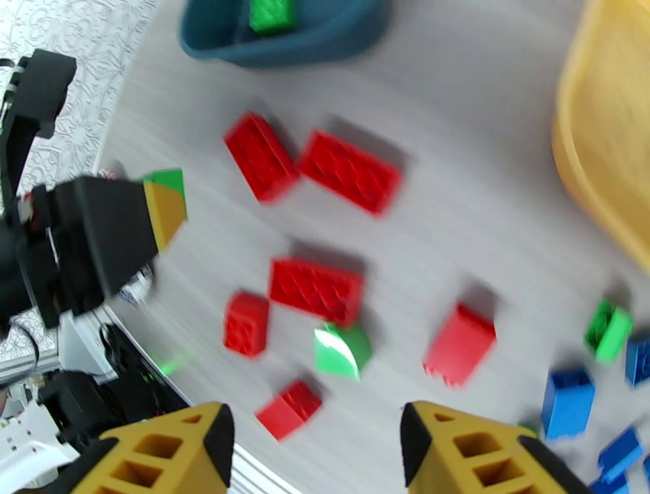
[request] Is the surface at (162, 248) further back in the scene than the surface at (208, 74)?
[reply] no
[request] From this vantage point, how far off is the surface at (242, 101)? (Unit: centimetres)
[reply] 26.4
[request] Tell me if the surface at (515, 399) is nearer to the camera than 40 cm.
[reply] yes
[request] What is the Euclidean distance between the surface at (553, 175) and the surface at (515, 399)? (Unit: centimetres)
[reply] 15.5
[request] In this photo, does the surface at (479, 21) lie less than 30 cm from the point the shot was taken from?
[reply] yes
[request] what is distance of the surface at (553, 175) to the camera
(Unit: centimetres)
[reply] 17.5
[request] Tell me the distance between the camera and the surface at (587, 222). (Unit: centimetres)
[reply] 16.7
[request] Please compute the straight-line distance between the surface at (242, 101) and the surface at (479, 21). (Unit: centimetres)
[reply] 20.2
